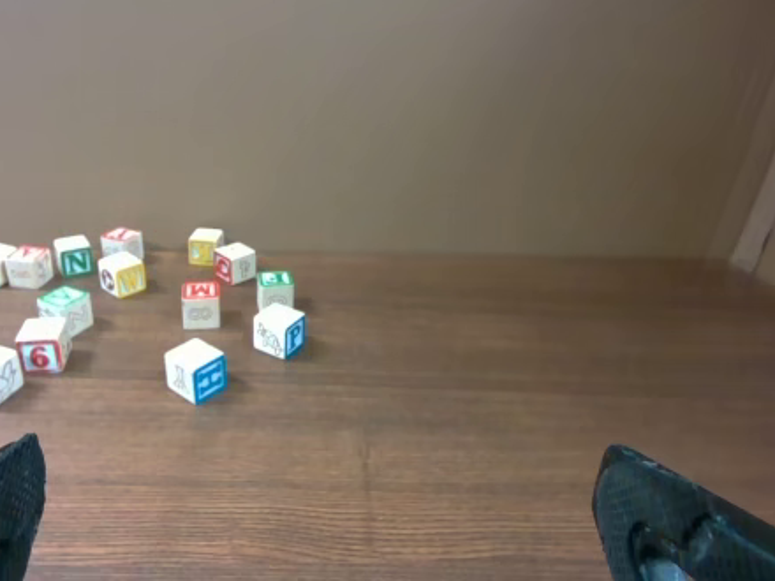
Query: Scanning the image right to left, which of the red-edged block near column 194, row 289 or the white embossed wooden cube near column 41, row 337 would the arm reach last?
Result: The white embossed wooden cube
Query: Suppose an object were set at the exact midpoint of the white embossed wooden cube near column 41, row 337 and the red-edged block near column 194, row 289. Would it show up right of the white embossed wooden cube near column 41, row 337 in the image?
Result: Yes
